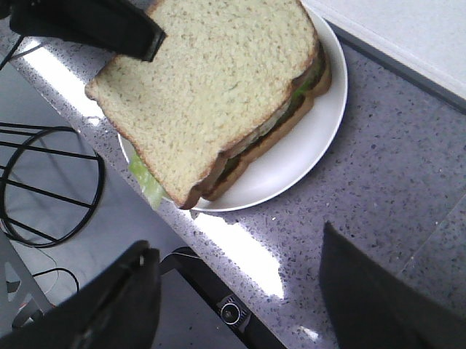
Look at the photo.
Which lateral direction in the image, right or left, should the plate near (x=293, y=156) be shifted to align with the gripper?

left

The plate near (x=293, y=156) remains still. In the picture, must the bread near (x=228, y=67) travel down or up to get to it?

down

